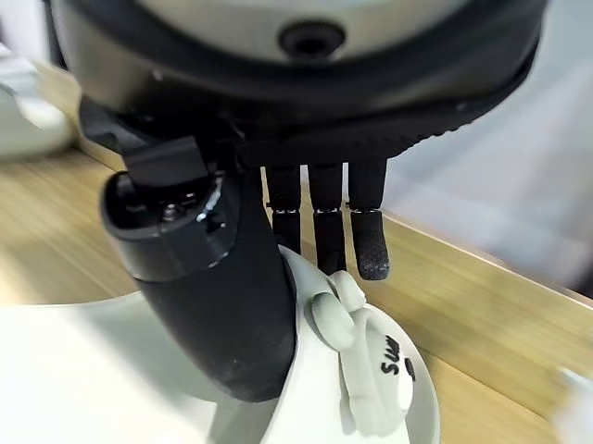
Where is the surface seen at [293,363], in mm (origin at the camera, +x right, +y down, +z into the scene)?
(-1, 34, 72)

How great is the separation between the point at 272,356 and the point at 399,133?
6.3 centimetres

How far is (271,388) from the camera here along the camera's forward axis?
0.080 metres

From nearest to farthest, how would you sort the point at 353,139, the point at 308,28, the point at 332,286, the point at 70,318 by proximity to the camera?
the point at 308,28, the point at 353,139, the point at 332,286, the point at 70,318

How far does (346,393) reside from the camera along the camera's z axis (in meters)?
0.076

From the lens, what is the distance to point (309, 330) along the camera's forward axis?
0.078m

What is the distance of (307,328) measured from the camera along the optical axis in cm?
7.8

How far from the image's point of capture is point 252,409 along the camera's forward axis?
0.339 feet

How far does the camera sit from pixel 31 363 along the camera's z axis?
124 mm

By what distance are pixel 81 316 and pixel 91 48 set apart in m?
0.147

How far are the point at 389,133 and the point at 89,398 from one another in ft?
0.516

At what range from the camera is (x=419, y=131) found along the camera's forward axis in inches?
2.41

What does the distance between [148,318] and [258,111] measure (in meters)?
0.127

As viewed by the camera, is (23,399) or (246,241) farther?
(23,399)

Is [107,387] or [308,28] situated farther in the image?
[107,387]

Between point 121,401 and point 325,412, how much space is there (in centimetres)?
10.2

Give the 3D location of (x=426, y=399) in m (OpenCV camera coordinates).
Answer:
(0.057, 0.075, 0.124)

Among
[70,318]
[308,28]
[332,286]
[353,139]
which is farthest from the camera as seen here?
[70,318]

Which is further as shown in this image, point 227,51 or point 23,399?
point 23,399

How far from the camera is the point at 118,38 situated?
0.042 meters

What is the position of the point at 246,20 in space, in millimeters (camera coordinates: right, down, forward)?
(-8, -32, 43)

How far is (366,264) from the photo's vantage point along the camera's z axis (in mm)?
133

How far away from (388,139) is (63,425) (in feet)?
0.519
